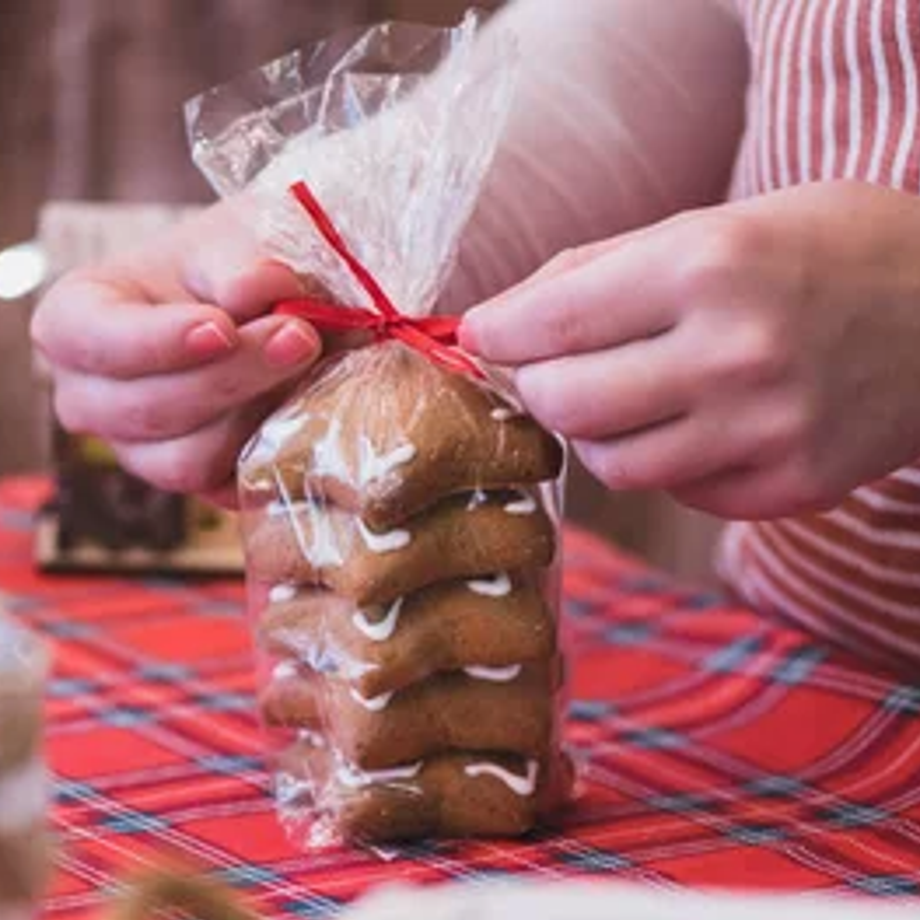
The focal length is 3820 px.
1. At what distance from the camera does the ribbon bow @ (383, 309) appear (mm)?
888 millimeters
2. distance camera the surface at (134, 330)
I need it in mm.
912 millimeters
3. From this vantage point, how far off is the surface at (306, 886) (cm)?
85.4 centimeters
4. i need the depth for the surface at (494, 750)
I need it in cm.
88.5 centimeters
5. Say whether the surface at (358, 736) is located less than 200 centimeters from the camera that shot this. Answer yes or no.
yes
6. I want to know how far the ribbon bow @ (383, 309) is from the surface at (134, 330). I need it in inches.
2.5 inches
